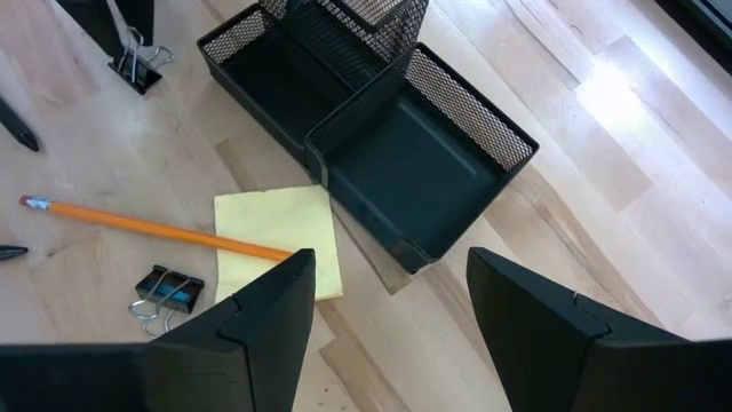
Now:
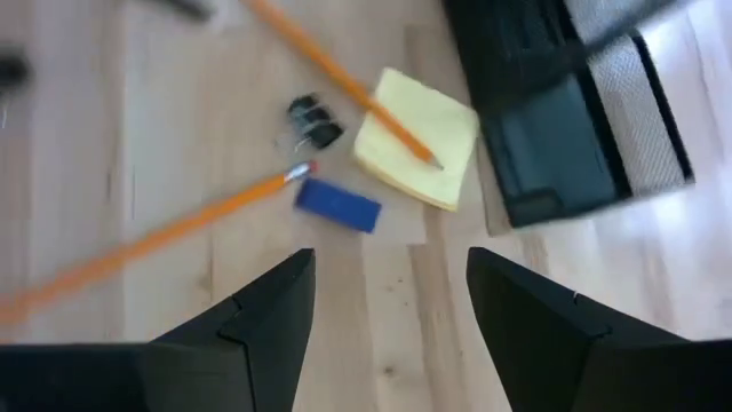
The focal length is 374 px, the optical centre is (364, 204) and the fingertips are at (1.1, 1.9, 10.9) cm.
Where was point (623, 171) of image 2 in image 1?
[494, 159]
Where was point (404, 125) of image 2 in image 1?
[257, 241]
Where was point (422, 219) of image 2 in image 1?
[322, 318]
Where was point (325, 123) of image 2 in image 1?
[181, 286]
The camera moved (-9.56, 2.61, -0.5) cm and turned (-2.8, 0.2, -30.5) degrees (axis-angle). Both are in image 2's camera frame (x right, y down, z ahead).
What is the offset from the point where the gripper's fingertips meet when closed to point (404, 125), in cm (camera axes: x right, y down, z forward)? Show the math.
Match in image 1: (257, 241)
Lens distortion: small
Corrected for the turn = (257, 241) rotated by (2.8, -0.2, 30.5) degrees = (256, 164)
Shift in x = 256 − 404 = -148 px
Pixels from centre = 256 − 364 = -108 px
Depth = (focal length × move right − pixels from centre × move ahead) ÷ shift = (374 × (-9.56) − (-108) × (-0.5)) ÷ (-148) = (-3575.44 − 54) ÷ (-148) = -3629.44 ÷ (-148) = 24.5 cm
Right of the camera = (x − centre x) × depth ÷ focal length = (404 − 364) × 24.5 ÷ 374 = 2.6 cm
Down from the camera = (y − centre y) × depth ÷ focal length = (125 − 204) × 24.5 ÷ 374 = -5.2 cm
Offset = (right, down, depth) − fingertips = (2.6, -5.2, 24.5) − (1.1, 1.9, 10.9) = (1.5, -7.1, 13.6) cm
Is that point where the fingertips would close? no
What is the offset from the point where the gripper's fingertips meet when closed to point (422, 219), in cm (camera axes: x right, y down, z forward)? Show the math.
Match in image 1: (322, 318)
Lens distortion: small
Corrected for the turn = (322, 318) rotated by (2.8, -0.2, 30.5) degrees = (274, 262)
Shift in x = 274 − 422 = -148 px
Pixels from centre = 274 − 364 = -90 px
Depth = (focal length × move right − pixels from centre × move ahead) ÷ shift = (374 × (-9.56) − (-90) × (-0.5)) ÷ (-148) = (-3575.44 − 45) ÷ (-148) = -3620.44 ÷ (-148) = 24.5 cm
Right of the camera = (x − centre x) × depth ÷ focal length = (422 − 364) × 24.5 ÷ 374 = 3.8 cm
Down from the camera = (y − centre y) × depth ÷ focal length = (219 − 204) × 24.5 ÷ 374 = 1.0 cm
Offset = (right, down, depth) − fingertips = (3.8, 1.0, 24.5) − (1.1, 1.9, 10.9) = (2.7, -0.9, 13.6) cm
Is that point where the fingertips would close? no
